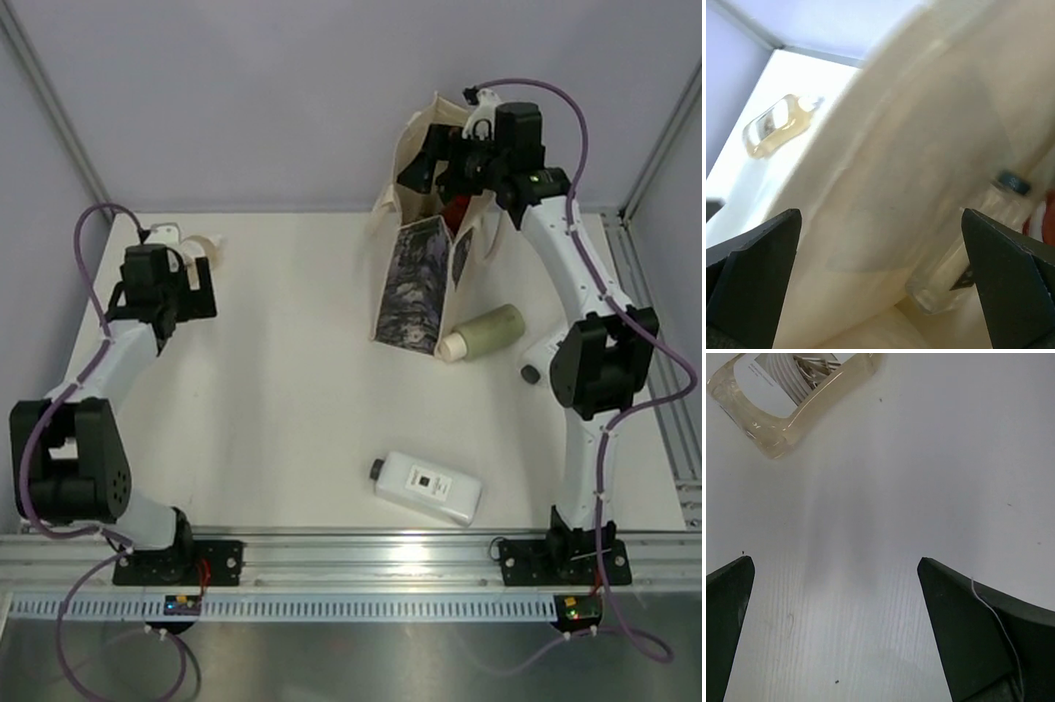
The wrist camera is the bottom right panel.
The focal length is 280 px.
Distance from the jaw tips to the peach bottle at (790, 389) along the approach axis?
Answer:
0.158 meters
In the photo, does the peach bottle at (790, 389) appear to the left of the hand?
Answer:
Yes
